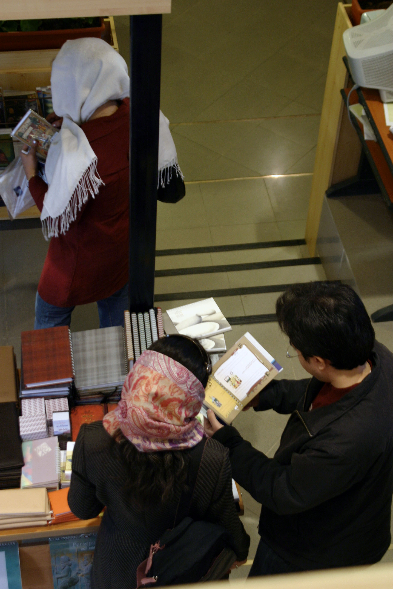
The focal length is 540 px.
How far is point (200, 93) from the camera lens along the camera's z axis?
19.5 ft

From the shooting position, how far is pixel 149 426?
4.80 ft

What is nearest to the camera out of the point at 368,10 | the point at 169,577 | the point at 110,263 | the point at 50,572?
the point at 169,577

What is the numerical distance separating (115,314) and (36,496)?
126cm

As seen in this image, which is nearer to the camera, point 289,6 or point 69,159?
point 69,159

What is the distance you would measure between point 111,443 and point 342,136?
9.71ft

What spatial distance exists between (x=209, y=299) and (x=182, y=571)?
1473mm

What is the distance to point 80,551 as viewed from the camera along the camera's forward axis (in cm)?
209

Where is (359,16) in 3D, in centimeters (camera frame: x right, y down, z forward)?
(102, -175, 341)

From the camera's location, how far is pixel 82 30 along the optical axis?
4.30m

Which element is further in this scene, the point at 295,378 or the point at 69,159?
the point at 295,378

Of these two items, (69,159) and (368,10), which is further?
(368,10)

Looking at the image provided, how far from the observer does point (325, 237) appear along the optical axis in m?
4.20

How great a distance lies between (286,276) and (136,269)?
211 centimetres

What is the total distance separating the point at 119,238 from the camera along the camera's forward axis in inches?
105

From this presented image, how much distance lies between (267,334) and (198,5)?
514 cm

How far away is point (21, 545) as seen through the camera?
6.82 ft

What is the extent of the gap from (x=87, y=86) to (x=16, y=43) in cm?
246

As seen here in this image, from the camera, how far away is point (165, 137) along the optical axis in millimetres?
2389

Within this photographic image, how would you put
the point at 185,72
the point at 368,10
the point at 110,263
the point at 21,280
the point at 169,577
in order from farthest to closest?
the point at 185,72 → the point at 21,280 → the point at 368,10 → the point at 110,263 → the point at 169,577

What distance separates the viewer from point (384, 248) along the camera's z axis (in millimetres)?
3898

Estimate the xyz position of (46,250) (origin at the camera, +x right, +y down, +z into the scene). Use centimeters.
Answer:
(-120, -35, 434)

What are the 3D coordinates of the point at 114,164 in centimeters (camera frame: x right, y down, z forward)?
(-36, -58, 241)
